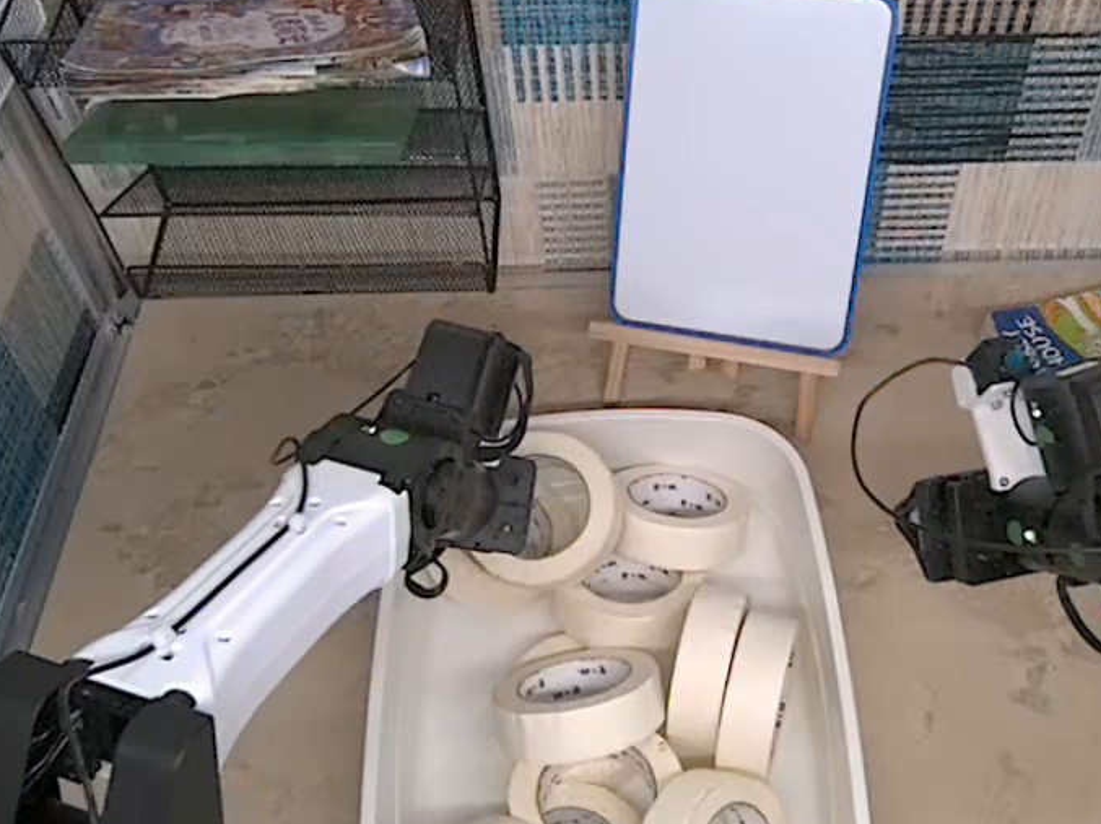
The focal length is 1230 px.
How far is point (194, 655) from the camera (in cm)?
50.0
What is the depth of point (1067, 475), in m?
0.675
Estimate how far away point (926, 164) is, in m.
1.193
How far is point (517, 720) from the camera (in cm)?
81.2
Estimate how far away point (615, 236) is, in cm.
107.0
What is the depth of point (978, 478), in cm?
76.5
